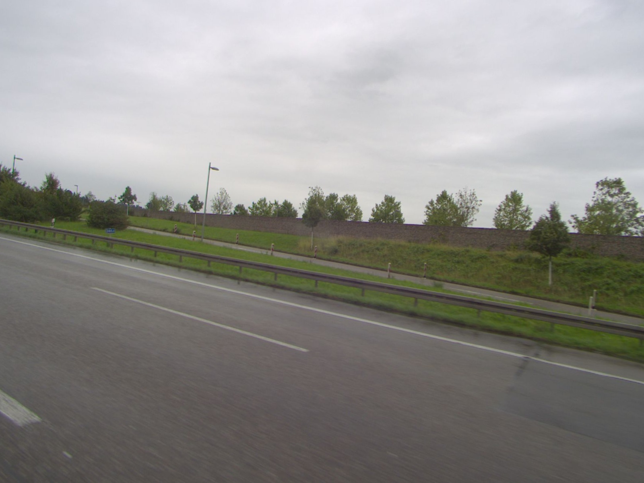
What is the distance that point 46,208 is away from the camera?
39709mm

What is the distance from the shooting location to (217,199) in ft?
220

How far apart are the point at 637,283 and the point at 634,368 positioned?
2158cm

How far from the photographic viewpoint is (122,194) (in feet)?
225

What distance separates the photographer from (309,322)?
860cm

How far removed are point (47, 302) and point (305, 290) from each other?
869cm

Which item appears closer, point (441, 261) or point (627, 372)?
point (627, 372)

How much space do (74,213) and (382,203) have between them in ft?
159

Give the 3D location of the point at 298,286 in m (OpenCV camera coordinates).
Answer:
(-0.85, 1.63, 14.77)

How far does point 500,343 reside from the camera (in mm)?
9100

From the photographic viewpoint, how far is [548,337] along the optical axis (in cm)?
1045

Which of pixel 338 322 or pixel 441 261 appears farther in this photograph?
pixel 441 261

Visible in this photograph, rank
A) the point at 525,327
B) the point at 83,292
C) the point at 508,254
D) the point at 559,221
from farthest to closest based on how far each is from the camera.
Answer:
the point at 508,254 > the point at 559,221 > the point at 525,327 > the point at 83,292

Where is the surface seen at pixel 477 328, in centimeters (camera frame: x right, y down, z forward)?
(448, 242, 1134)

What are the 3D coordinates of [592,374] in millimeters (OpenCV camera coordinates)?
(4874, 2301, 7034)

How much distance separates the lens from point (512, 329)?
10827 mm

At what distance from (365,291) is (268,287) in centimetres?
383

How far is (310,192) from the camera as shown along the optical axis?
52788 millimetres

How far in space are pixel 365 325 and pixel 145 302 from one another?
485cm

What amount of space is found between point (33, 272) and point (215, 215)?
55.2m

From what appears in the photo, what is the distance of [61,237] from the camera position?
25.9m

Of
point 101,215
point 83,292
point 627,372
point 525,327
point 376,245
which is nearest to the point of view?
point 627,372

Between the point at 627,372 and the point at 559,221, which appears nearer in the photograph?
the point at 627,372
